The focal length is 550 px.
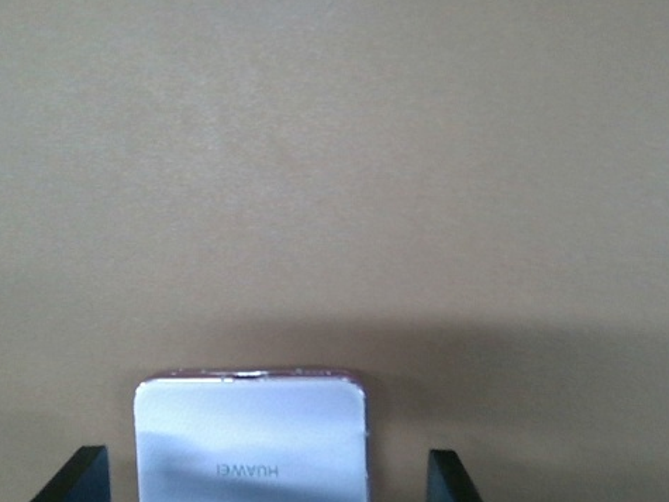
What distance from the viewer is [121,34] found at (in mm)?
184

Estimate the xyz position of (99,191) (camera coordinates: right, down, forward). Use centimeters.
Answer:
(-8.1, -2.1, 18.5)

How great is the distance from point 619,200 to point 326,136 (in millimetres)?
98

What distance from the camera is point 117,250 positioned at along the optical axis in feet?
0.608

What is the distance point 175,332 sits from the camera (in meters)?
0.186

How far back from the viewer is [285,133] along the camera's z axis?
183mm

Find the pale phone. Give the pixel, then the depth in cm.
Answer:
[251, 484], 17.0 cm

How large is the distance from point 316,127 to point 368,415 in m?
0.099

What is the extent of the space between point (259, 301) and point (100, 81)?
0.306 ft

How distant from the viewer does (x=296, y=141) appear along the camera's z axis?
0.183m

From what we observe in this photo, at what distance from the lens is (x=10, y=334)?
187mm

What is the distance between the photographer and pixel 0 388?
0.187 meters

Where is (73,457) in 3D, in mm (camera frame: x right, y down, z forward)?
(-67, 53, 135)

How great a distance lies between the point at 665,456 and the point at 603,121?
0.112 m

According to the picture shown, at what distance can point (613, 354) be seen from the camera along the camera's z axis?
18.2cm
